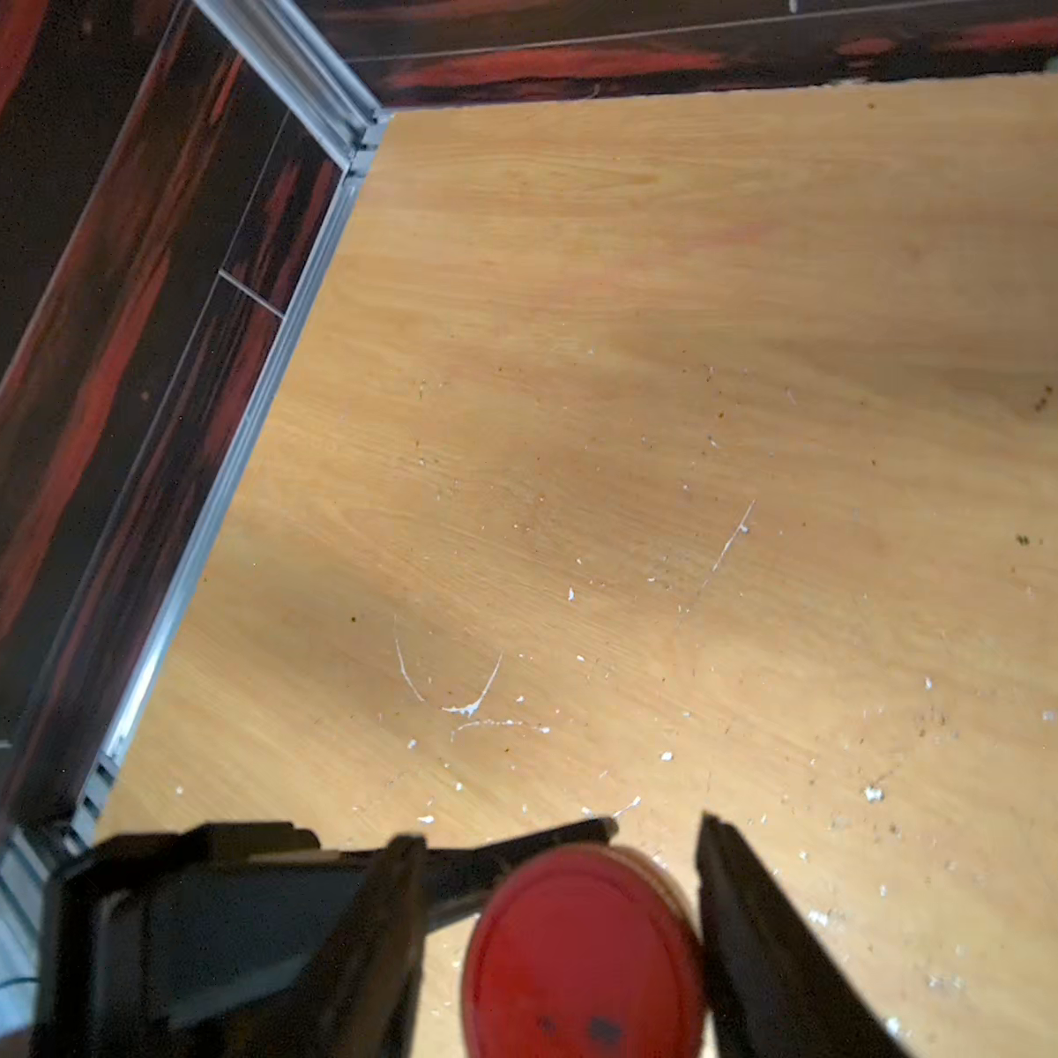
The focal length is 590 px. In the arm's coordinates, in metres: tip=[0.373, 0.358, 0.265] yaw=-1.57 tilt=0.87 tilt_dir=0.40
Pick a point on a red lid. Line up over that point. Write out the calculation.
Red lid: pixel (582, 954)
Going straight down, the gripper lands at: (549, 861)
Gap right in the picture ≈ 0.012 m
Gap up in the picture ≈ -0.007 m
Picture right, in the arm's axes = (cos(yaw), sin(yaw)) = (cos(-1.57), sin(-1.57)) = (0.001, -1.000)
Picture up, in the arm's axes = (-sin(yaw), cos(yaw)) = (1.000, 0.001)
Move = gap right · picture right + gap up · picture up = 0.012 · (0.001, -1.000) + (-0.007) · (1.000, 0.001) = (-0.007, -0.012) m
Goal = tip + move = (0.373, 0.358) + (-0.007, -0.012) = (0.366, 0.346) m
Length of the move = √((-0.007)² + (-0.012)²) = 0.014 m
Lined up already (within 0.02 m)? 0.014 < 0.02, so yes
